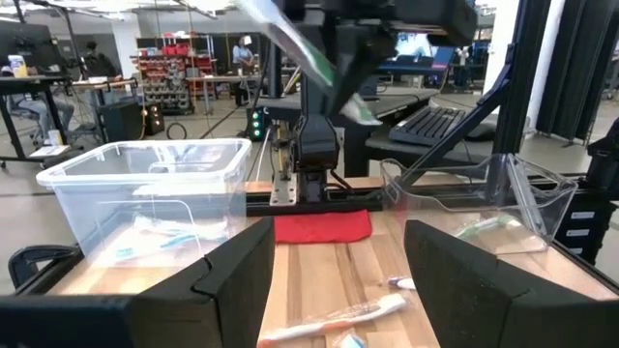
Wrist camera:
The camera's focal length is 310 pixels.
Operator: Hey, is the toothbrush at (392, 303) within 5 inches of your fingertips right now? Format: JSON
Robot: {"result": false}
